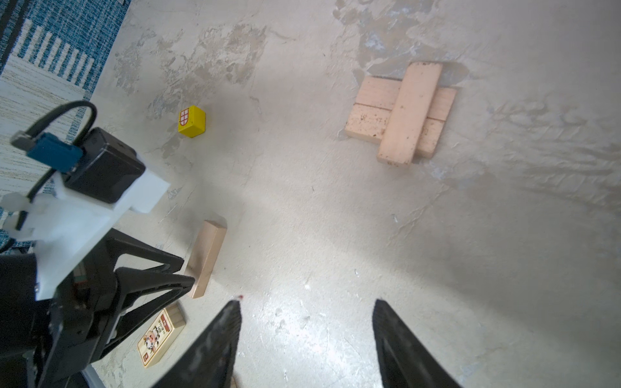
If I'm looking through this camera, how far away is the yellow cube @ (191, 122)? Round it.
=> Around 0.28 metres
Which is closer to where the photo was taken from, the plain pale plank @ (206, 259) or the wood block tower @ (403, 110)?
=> The wood block tower
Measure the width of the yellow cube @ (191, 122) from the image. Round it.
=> Around 0.03 metres
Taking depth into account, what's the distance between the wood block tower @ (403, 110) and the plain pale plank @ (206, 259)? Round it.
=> Around 0.23 metres
